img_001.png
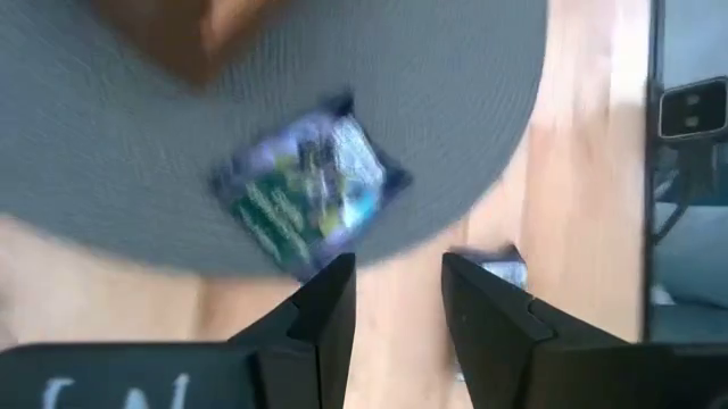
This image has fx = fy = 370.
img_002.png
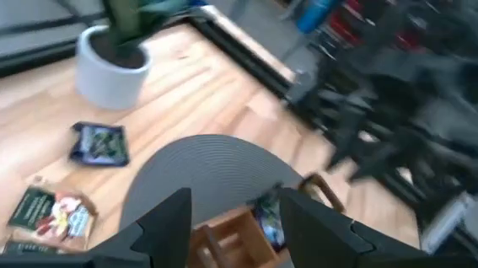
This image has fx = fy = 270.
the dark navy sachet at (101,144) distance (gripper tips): 28.8 centimeters
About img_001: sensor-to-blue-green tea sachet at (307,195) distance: 16.0 centimeters
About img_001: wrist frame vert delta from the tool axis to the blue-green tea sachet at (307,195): Up: 0.5 centimeters
